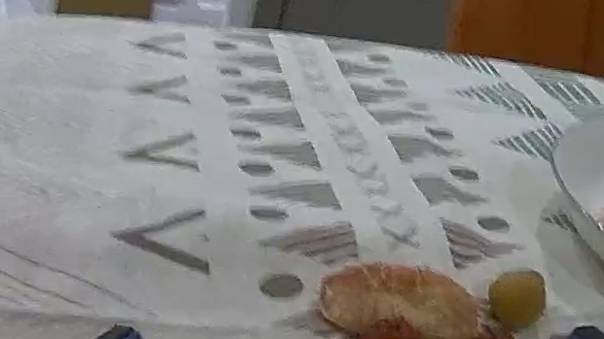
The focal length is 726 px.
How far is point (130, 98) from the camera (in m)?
0.443
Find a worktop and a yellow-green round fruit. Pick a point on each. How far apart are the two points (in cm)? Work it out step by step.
Worktop: at (55, 184), depth ≈ 33.9 cm
Yellow-green round fruit: at (515, 297), depth ≈ 31.5 cm
Difference in the image plane ≈ 22.7 cm
Depth difference = 33.9 - 31.5 = 2.4 cm
Distance = sqrt(difference in the image plane^2 + depth difference^2) = sqrt(22.7^2 + 2.4^2) = 22.8 cm
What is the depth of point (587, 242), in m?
0.366
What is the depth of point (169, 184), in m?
0.361
